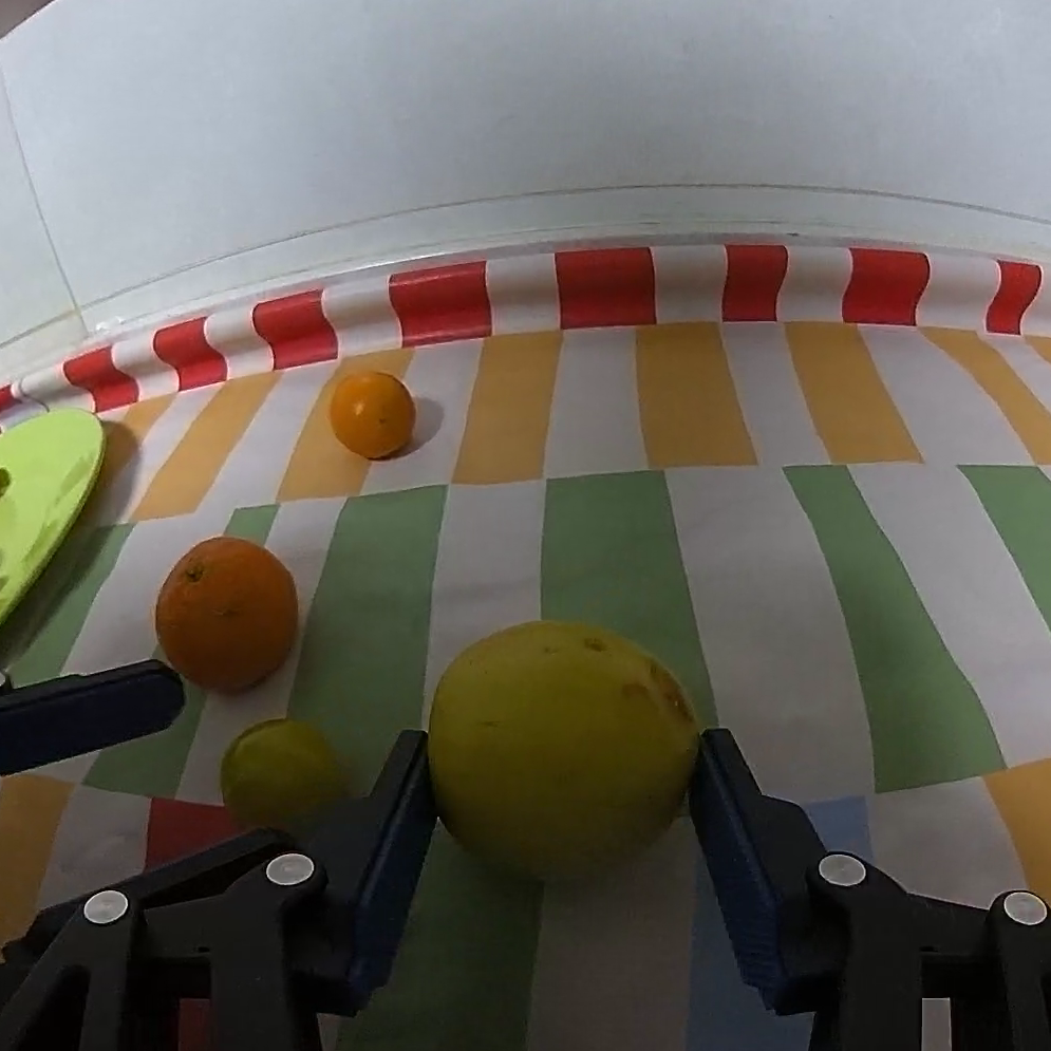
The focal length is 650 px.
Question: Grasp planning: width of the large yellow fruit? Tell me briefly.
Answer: About 46 mm, judging by the image.

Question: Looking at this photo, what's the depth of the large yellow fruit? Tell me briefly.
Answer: 99 mm, roughly.

